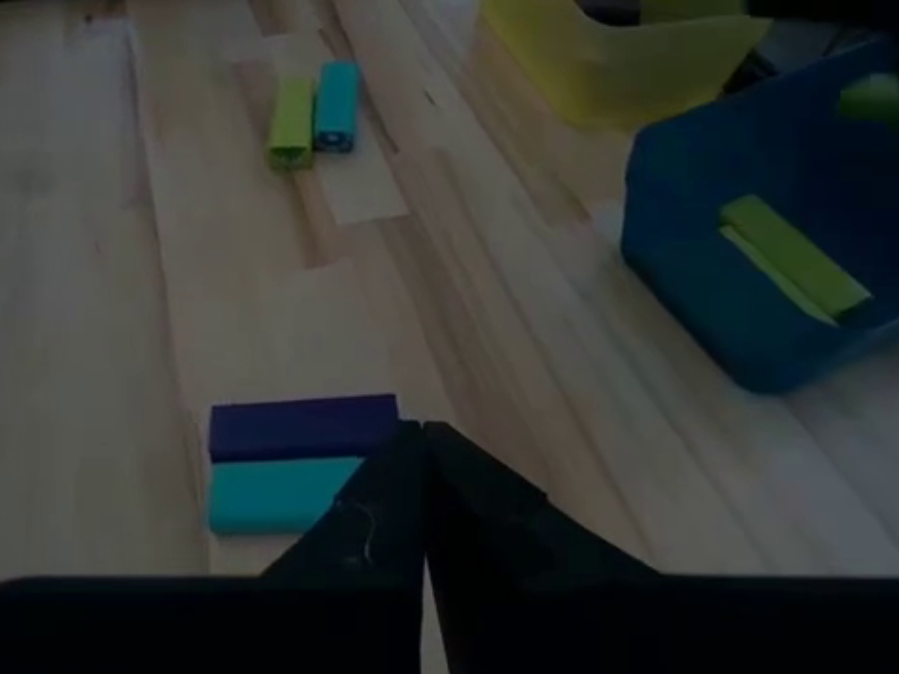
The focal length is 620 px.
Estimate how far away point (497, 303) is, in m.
0.304
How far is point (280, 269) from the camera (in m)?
0.315
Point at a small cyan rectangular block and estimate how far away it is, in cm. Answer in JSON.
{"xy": [339, 95], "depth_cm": 38.0}
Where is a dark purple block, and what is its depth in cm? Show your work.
Pixel: (312, 427)
Endpoints: (302, 401), (305, 457)
Apparent size = sqrt((305 - 302)**2 + (457 - 401)**2) = 56 px
Actual size ~ 2.4 cm
Distance from the camera = focal length * actual size / apparent size = 620 * 2.4 / 56 = 26.6 cm
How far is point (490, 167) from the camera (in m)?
0.365
